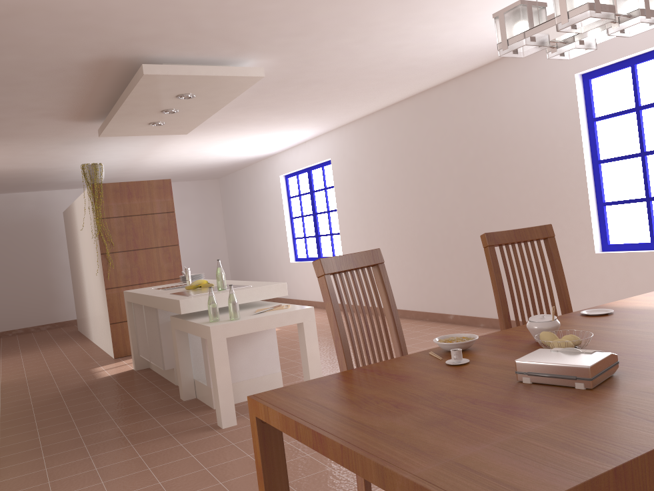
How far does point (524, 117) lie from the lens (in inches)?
204

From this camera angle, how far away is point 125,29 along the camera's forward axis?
355cm

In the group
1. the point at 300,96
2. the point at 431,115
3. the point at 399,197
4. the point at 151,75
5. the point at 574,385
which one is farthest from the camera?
the point at 399,197

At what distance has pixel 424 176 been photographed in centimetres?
647

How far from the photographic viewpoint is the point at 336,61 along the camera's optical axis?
4757 mm

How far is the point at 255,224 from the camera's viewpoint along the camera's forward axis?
1086 centimetres

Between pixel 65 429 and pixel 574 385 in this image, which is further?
pixel 65 429

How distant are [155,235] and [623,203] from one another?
4952mm

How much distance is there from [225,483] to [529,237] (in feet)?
5.96

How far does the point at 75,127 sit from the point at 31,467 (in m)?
3.65

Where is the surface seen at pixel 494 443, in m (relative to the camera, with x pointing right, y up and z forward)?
(0.29, -0.35, 1.04)

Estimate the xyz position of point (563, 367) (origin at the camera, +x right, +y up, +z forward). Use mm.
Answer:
(522, -271, 1312)

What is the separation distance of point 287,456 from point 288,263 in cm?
675

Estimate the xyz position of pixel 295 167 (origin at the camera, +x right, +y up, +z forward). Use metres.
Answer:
(-0.49, 1.20, 9.15)

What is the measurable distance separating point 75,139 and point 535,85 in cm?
480

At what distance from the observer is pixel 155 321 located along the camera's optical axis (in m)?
5.05

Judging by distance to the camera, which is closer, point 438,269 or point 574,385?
point 574,385

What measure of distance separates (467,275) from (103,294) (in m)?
4.12

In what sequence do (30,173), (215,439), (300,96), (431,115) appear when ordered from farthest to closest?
(30,173) > (431,115) > (300,96) > (215,439)

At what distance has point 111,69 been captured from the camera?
14.0 feet

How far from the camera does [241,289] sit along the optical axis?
4.31 metres

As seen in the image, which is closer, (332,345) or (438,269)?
(332,345)

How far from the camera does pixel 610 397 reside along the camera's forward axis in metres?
1.21
